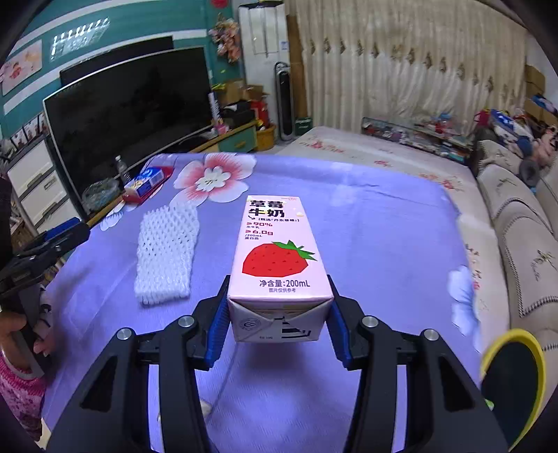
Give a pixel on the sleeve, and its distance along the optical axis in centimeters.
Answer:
(167, 254), 22.6 centimeters

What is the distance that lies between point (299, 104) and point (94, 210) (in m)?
2.445

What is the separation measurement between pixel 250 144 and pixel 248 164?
1.845 meters

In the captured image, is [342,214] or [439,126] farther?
[439,126]

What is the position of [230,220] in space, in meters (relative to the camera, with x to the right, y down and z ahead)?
(-0.063, -0.010, 0.286)

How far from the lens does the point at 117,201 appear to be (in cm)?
110.0

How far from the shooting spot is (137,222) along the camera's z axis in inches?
12.06

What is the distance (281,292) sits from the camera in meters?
0.089

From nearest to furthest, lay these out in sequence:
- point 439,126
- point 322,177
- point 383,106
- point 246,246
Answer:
point 246,246, point 322,177, point 439,126, point 383,106

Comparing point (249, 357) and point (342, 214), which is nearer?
point (249, 357)

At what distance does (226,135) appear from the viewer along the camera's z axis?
173.5 centimetres

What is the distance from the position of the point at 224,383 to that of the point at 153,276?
5.23 inches

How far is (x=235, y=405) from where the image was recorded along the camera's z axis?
12.4 cm

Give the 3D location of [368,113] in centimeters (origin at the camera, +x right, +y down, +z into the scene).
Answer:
(112.6, -141.2, 220.4)

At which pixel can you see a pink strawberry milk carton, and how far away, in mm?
(279,251), 112 mm

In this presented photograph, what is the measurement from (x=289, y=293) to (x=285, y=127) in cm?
246.2

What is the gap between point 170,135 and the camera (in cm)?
156.7

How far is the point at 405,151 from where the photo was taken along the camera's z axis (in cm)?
170.2

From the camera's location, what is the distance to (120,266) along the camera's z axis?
23.8 centimetres
